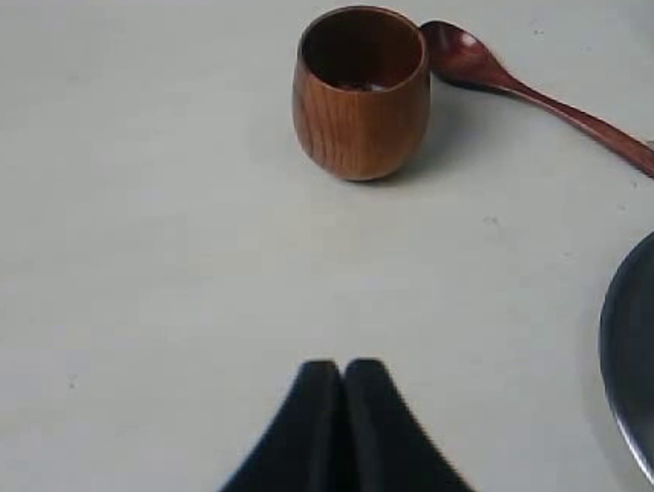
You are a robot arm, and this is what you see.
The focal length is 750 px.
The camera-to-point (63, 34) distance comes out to 19 inches.
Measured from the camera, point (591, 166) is 17 inches away.
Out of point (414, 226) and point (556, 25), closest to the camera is point (414, 226).
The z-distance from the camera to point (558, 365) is 15 inches.
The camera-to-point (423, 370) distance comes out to 15 inches.
